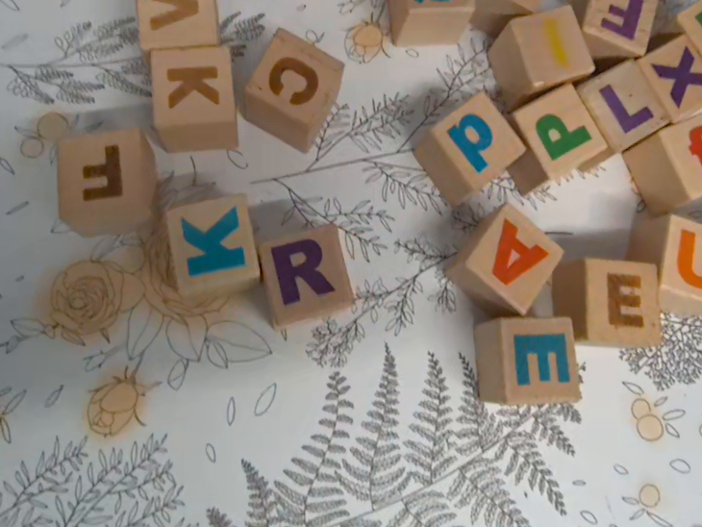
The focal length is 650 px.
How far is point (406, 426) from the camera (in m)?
0.255
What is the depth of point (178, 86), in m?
0.244
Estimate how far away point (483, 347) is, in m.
0.254
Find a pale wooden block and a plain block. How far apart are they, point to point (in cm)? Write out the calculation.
Pale wooden block: pixel (190, 73), depth: about 24.6 cm
Plain block: pixel (524, 346), depth: about 23.8 cm
Offset in the image plane: about 15.6 cm
Depth offset = 24.6 - 23.8 = 0.8 cm
Total distance = sqrt(offset in the image plane^2 + depth offset^2) = sqrt(15.6^2 + 0.8^2) = 15.6 cm
